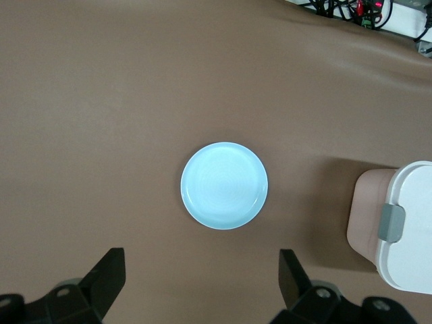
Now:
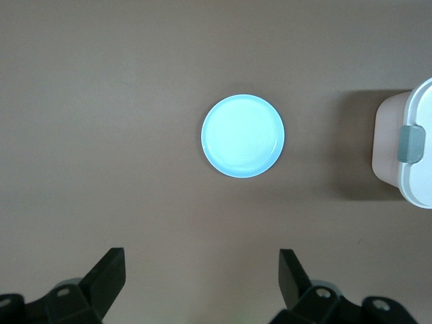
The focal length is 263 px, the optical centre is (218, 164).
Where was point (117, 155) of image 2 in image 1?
[82, 183]
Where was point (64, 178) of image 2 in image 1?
[10, 200]
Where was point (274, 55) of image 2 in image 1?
[268, 109]
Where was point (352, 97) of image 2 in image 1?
[335, 163]
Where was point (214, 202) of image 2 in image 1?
[182, 251]
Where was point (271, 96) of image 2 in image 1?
[259, 149]
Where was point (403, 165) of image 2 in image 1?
[383, 242]
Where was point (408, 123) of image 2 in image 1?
[391, 201]
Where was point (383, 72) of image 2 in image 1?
[364, 145]
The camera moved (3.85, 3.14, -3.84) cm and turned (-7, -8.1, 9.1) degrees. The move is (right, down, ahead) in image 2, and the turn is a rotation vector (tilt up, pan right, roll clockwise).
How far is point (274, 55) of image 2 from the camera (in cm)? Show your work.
Same point in image 1: (268, 109)
Lens distortion: small
Corrected for the turn = (268, 109) rotated by (7, 8.1, -9.1) degrees = (297, 61)
Shift in x = 297 - 274 = 23 px
Pixels from centre = 297 - 218 = 79 px
Depth = (focal length * move right - pixels from centre * move ahead) / shift = (263 * 3.85 - 79 * (-3.84)) / 23 = (1012.55 - (-303.36)) / 23 = 1315.91 / 23 = 57.2 cm
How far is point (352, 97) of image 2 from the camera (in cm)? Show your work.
Same point in image 1: (335, 163)
Lens distortion: small
Corrected for the turn = (335, 163) rotated by (7, 8.1, -9.1) degrees = (380, 106)
Shift in x = 380 - 352 = 28 px
Pixels from centre = 380 - 218 = 162 px
Depth = (focal length * move right - pixels from centre * move ahead) / shift = (263 * 3.85 - 162 * (-3.84)) / 28 = (1012.55 - (-622.08)) / 28 = 1634.63 / 28 = 58.4 cm
